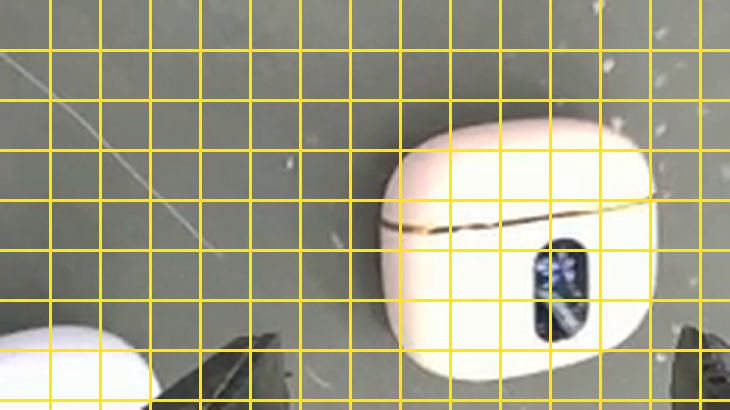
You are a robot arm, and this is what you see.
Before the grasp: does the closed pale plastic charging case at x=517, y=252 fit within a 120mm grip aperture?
yes
